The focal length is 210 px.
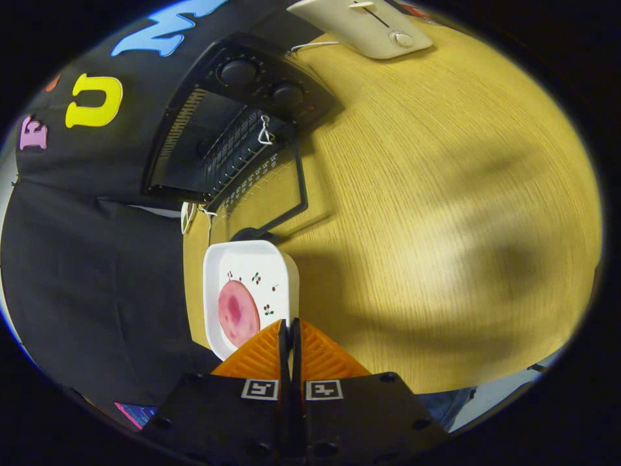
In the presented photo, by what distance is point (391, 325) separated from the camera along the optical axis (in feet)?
0.544

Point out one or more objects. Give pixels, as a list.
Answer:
- plate [248,259]

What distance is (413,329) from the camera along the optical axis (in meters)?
0.151

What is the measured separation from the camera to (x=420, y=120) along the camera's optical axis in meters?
0.155

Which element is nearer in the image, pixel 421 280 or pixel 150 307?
pixel 421 280

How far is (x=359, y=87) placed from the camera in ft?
0.658

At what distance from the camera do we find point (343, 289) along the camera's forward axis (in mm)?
204

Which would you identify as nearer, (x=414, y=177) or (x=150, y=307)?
(x=414, y=177)

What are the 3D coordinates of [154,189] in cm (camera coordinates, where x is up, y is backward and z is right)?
(9.0, -28.5, -27.5)

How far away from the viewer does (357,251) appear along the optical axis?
0.198m

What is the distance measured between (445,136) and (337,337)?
258mm

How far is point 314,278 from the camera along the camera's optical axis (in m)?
0.228

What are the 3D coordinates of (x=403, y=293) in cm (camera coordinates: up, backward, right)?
(-6.0, -16.4, 8.3)

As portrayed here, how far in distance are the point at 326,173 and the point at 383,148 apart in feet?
0.239

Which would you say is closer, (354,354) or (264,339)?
(264,339)

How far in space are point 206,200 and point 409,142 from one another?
0.366 m

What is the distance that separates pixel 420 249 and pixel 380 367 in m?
0.144

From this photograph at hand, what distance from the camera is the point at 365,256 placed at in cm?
19.2
